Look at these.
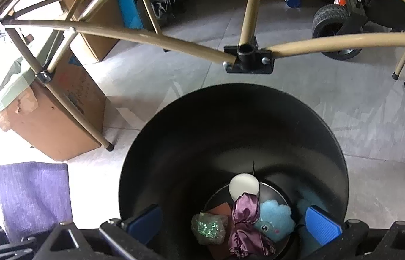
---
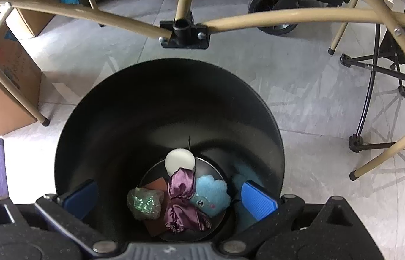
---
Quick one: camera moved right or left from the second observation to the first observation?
left

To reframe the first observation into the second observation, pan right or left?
right

